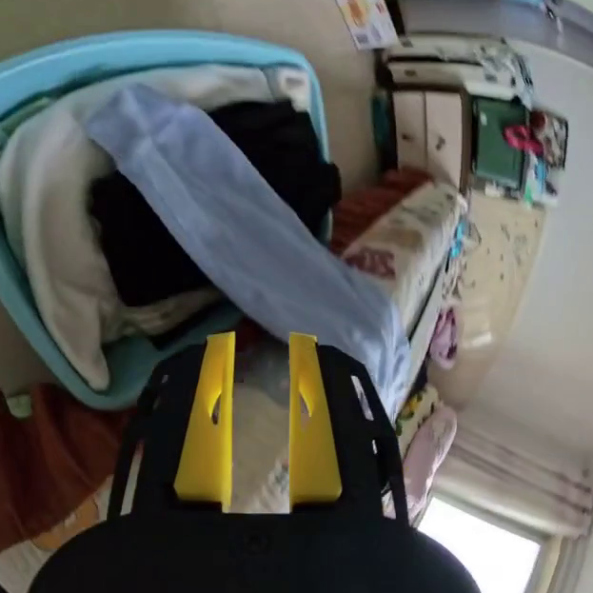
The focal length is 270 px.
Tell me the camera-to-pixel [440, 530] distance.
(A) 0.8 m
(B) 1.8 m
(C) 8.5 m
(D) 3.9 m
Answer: B
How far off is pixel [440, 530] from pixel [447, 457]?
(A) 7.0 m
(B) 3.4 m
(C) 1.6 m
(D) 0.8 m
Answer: D
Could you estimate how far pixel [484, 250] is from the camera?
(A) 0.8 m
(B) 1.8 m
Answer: B
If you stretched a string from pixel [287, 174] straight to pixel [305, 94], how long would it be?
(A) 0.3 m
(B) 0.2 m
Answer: B
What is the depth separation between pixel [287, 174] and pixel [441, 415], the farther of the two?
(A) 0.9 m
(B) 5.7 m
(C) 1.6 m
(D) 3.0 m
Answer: C
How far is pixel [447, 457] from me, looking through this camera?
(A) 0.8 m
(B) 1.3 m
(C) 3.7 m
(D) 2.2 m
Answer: D
